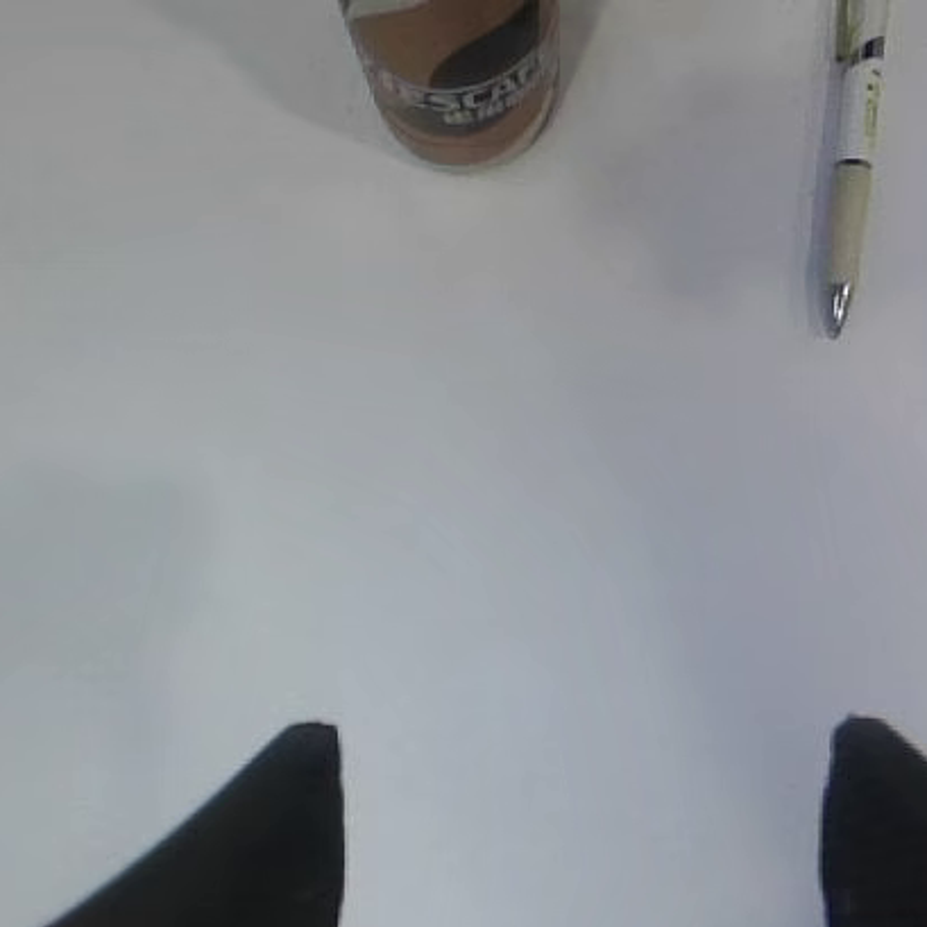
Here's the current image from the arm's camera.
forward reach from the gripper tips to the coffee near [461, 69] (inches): 8.0
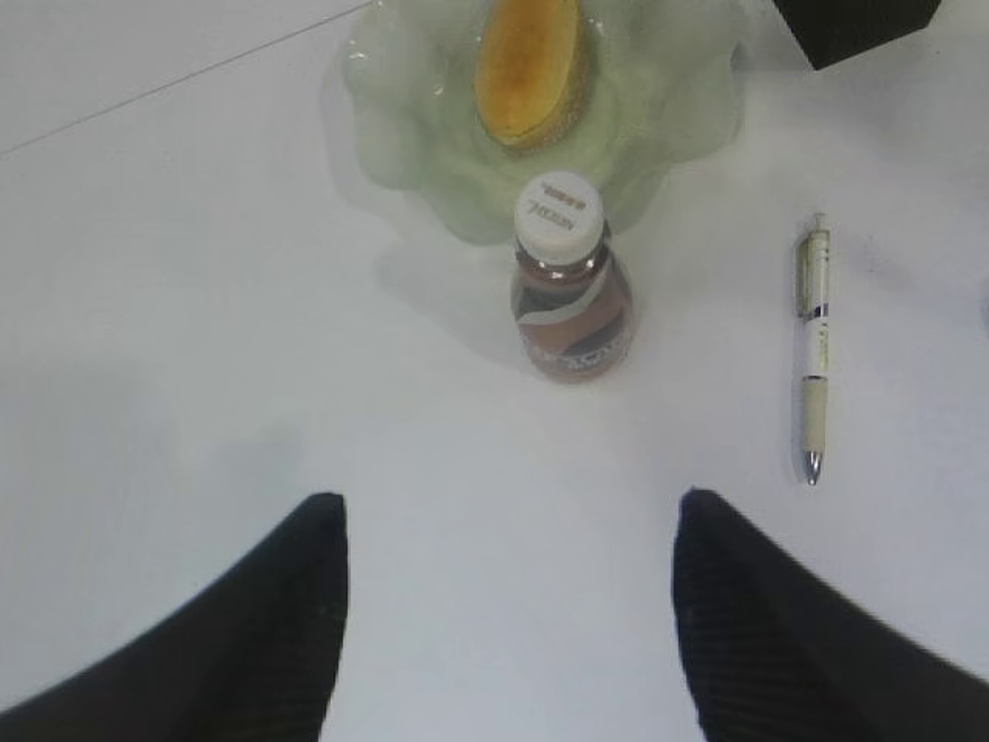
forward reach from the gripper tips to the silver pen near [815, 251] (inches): 11.9
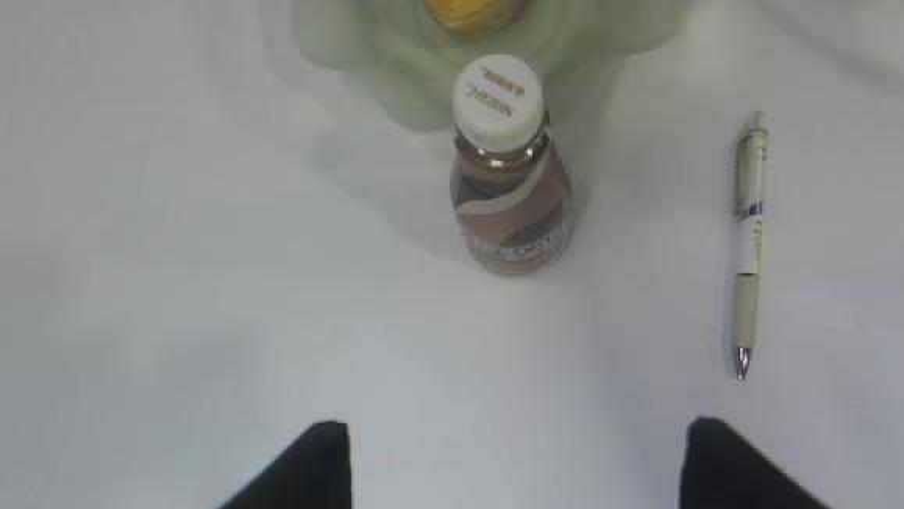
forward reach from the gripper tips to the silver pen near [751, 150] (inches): 12.5
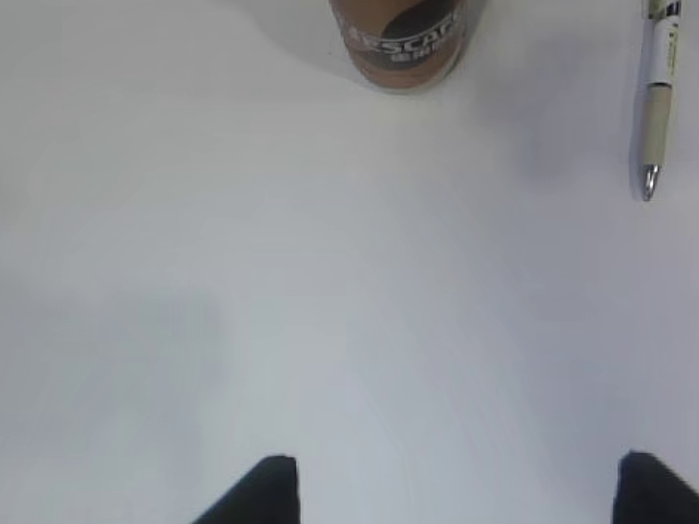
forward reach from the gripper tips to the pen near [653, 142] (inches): 9.9
